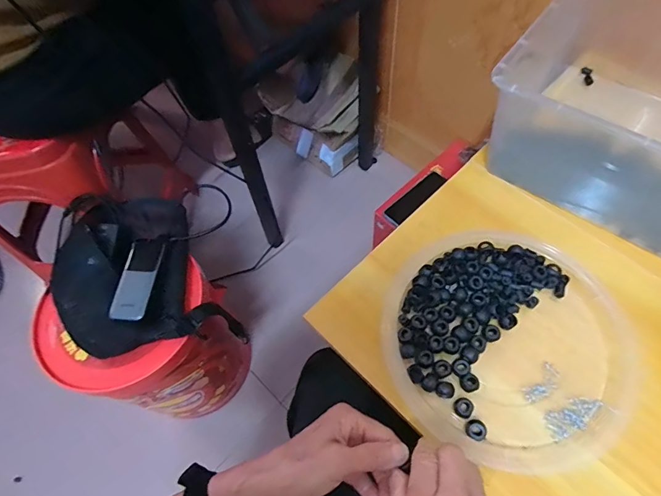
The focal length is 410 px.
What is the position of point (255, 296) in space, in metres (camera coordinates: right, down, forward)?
(-0.190, 0.122, 1.019)

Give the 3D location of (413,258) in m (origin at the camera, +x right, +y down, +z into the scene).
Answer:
(0.091, 0.012, 0.444)

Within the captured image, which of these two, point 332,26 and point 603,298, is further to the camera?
point 332,26

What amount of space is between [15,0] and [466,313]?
0.585 meters

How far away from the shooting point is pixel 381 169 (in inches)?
45.10

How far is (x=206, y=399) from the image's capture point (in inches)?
30.53

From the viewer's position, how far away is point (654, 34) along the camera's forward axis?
538mm

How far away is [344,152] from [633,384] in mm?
845

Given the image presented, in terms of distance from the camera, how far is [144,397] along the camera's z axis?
2.097 ft

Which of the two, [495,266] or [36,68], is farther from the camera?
[36,68]

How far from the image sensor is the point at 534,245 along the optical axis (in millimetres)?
451

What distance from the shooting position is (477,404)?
14.97 inches

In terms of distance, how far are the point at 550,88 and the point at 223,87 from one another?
2.211 feet

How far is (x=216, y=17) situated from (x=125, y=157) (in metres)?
0.408

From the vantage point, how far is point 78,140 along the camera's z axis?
69.1 centimetres

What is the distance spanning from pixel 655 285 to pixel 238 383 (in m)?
0.721

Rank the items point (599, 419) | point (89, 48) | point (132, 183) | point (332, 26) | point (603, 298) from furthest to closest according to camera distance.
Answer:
point (132, 183)
point (332, 26)
point (89, 48)
point (603, 298)
point (599, 419)

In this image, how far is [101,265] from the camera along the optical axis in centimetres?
62.8

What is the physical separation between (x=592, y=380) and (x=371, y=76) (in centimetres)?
78.4

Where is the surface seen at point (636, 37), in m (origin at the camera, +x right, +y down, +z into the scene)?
(0.414, -0.285, 0.548)

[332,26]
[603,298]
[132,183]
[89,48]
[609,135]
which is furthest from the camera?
[132,183]

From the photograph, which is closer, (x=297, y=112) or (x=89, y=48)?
(x=89, y=48)

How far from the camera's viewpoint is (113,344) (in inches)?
22.82
